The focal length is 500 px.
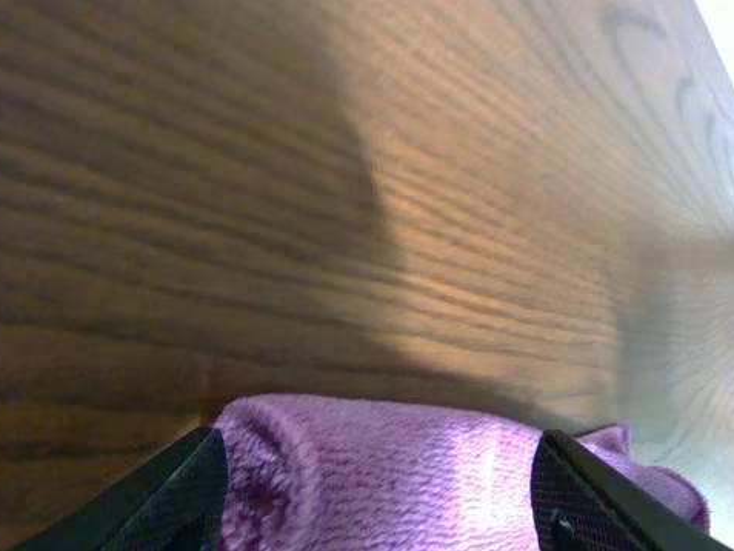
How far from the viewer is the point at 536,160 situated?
0.683 ft

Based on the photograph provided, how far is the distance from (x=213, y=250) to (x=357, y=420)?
0.050 meters

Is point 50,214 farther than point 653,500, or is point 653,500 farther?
point 50,214

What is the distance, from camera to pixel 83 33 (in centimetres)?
9.0

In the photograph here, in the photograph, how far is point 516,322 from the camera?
20.2 cm

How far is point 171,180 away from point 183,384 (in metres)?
0.042

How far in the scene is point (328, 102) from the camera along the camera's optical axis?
130 millimetres

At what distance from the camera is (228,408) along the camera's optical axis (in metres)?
0.106

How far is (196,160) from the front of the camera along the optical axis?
10.5 centimetres

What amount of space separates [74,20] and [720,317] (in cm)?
56.8

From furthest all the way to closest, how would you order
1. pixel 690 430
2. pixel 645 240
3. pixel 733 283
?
1. pixel 733 283
2. pixel 690 430
3. pixel 645 240

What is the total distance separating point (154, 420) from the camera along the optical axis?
0.333ft

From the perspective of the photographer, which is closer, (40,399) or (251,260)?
(40,399)

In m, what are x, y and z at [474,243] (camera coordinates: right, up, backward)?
(0.039, 0.011, -0.179)

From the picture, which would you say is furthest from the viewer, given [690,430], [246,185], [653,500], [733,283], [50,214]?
[733,283]

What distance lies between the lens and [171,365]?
4.07 inches

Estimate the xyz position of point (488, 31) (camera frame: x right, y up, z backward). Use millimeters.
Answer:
(44, 89, -180)

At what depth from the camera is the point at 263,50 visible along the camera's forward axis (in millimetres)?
116

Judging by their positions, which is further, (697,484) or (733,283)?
(733,283)

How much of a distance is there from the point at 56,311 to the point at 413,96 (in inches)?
4.42

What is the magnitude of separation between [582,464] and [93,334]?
0.088 m

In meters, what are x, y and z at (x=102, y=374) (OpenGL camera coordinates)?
(-0.050, -0.019, -0.094)

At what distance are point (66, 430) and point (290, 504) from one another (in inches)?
1.69
